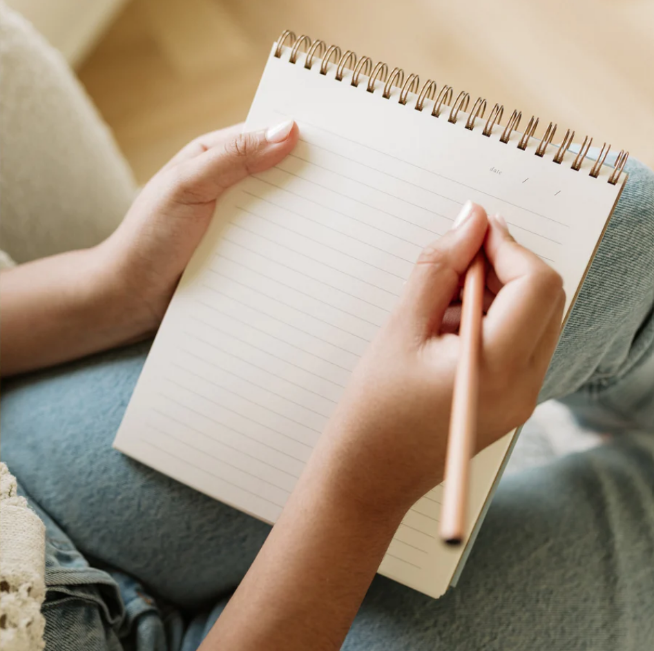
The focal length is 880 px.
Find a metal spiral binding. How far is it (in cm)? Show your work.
Pixel: (443, 101)
Opposite edges: (277, 41), (622, 170)
Apparent span = √((622 - 277)² + (170 - 41)²) = 368 px
Actual span ≈ 15.1 cm
Depth = focal length × actual span / apparent span = 880 × 15.1 / 368 = 36.1 cm
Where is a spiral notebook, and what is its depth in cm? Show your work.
Pixel: (342, 276)
Opposite edges: (193, 483), (474, 102)
Apparent span = √((474 - 193)² + (483 - 102)²) = 473 px
Actual span ≈ 19.8 cm
Depth = focal length × actual span / apparent span = 880 × 19.8 / 473 = 36.8 cm
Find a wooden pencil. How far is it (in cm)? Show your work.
Pixel: (463, 407)
Opposite edges: (451, 544), (480, 252)
Apparent span = √((480 - 451)² + (544 - 252)²) = 293 px
Actual span ≈ 9.6 cm
Depth = focal length × actual span / apparent span = 880 × 9.6 / 293 = 28.8 cm
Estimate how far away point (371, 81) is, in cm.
36.0
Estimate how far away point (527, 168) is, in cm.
35.0
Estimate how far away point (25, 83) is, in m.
0.427
